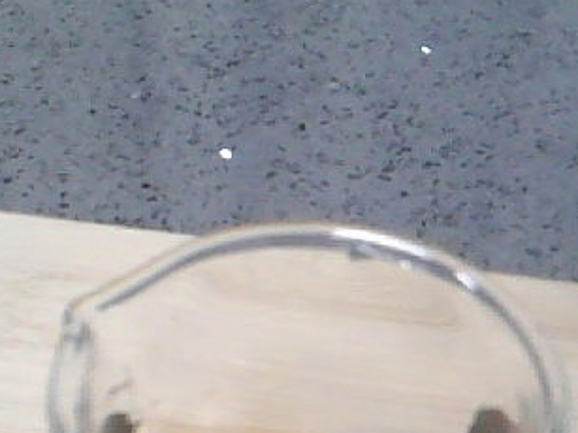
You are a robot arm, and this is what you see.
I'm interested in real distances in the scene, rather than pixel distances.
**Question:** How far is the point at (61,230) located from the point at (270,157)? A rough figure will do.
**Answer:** The vector from the point at (61,230) to the point at (270,157) has a length of 3 inches.

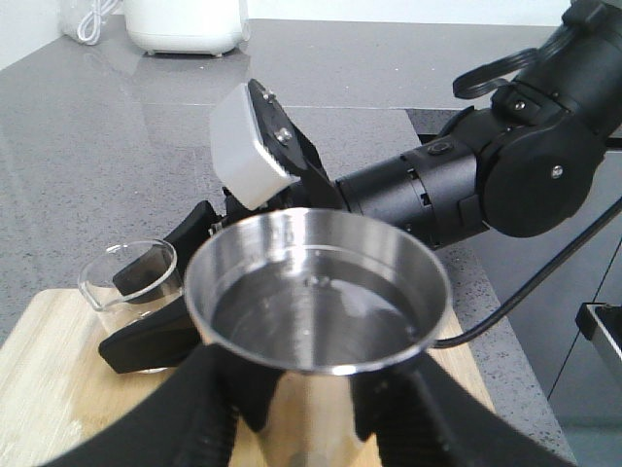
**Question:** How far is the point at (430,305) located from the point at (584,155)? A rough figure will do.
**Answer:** The vector from the point at (430,305) to the point at (584,155) has a length of 8 inches.

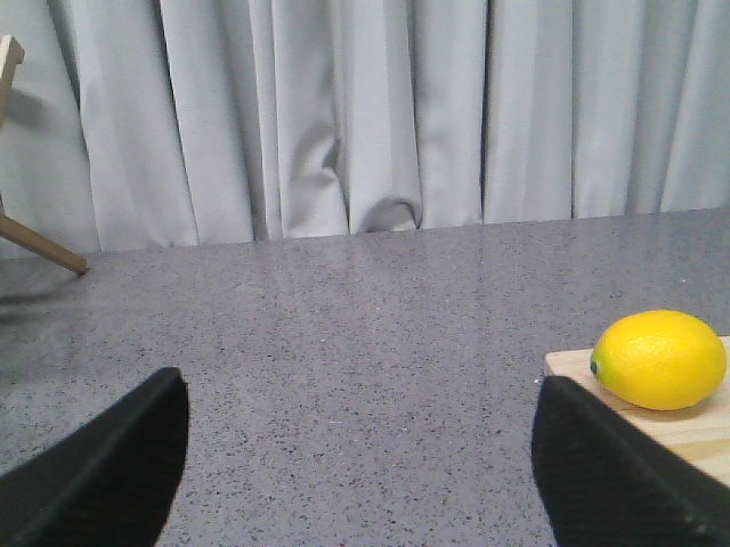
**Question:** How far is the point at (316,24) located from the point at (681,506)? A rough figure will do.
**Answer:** The vector from the point at (316,24) to the point at (681,506) has a length of 26 inches.

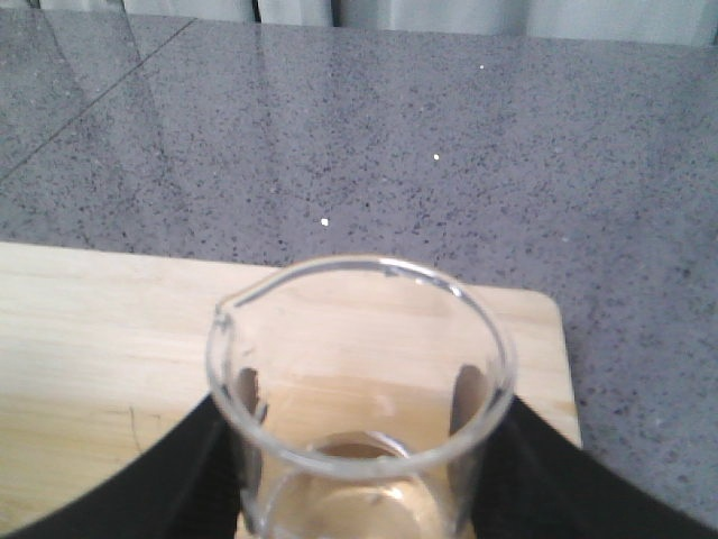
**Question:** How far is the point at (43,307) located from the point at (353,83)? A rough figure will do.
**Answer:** The vector from the point at (43,307) to the point at (353,83) has a length of 10 inches.

